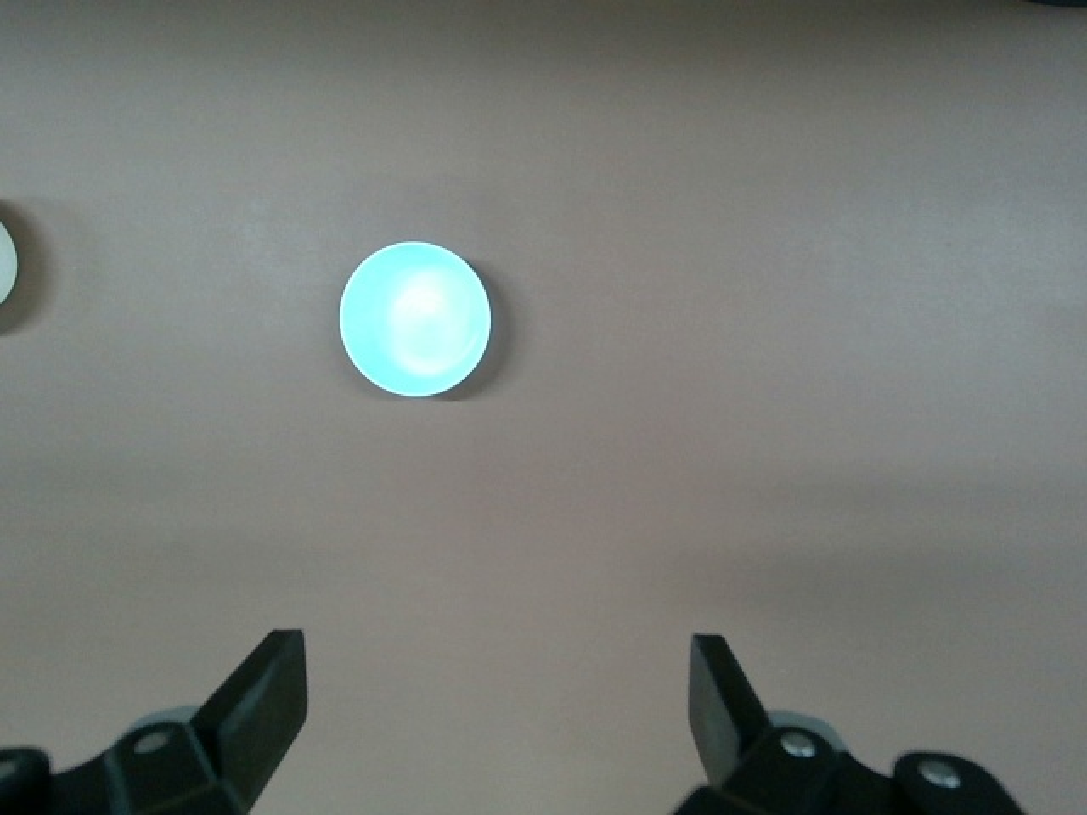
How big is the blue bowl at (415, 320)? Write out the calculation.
Actual span ≈ 12.4 cm
Opposite edges: (416, 241), (416, 396)
Apparent span = 396 - 241 = 155 px
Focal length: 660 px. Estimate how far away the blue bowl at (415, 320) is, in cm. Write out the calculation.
Distance = focal length × actual span / apparent span = 660 × 12.4 / 155 = 52.8 cm
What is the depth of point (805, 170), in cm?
52.9
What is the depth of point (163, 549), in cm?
59.1
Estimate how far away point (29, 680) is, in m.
0.61
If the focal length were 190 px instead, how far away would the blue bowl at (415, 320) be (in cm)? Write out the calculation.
Distance = focal length × actual span / apparent span = 190 × 12.4 / 155 = 15.2 cm
